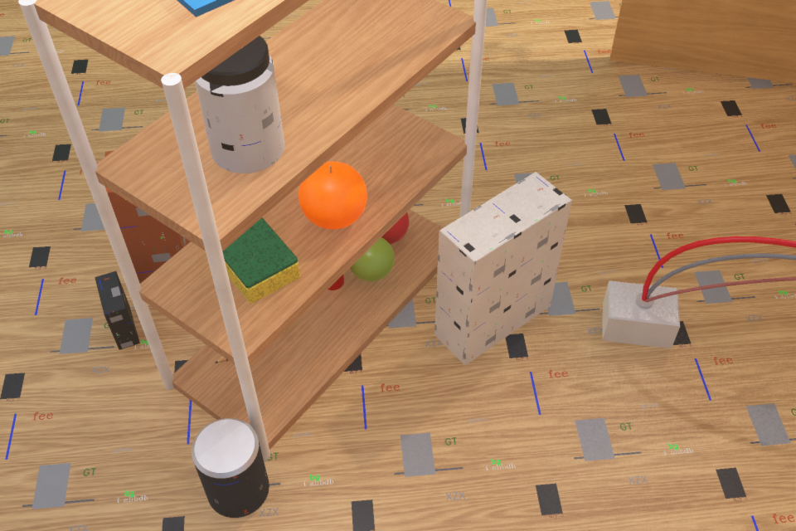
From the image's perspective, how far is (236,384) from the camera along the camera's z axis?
1.161 metres

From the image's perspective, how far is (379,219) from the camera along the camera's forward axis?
3.568ft

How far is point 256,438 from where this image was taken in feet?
3.306

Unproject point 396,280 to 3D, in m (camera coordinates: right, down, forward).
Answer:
(-0.002, 0.020, 1.269)

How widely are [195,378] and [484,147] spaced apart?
601 mm

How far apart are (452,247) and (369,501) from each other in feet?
1.036

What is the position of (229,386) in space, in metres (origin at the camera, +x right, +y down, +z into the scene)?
(-0.216, 0.154, 1.159)

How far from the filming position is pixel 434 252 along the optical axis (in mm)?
1301

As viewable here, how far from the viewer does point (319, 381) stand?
1163mm

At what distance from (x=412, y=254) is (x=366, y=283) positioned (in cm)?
8.4

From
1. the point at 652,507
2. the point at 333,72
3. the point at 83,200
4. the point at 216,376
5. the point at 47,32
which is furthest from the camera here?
the point at 83,200

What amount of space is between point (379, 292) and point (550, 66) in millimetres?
591

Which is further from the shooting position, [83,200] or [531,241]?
[83,200]

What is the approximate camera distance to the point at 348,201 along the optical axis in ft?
3.377

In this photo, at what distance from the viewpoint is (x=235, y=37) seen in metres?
0.704

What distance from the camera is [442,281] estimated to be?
3.690ft

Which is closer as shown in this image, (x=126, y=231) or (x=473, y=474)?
(x=473, y=474)
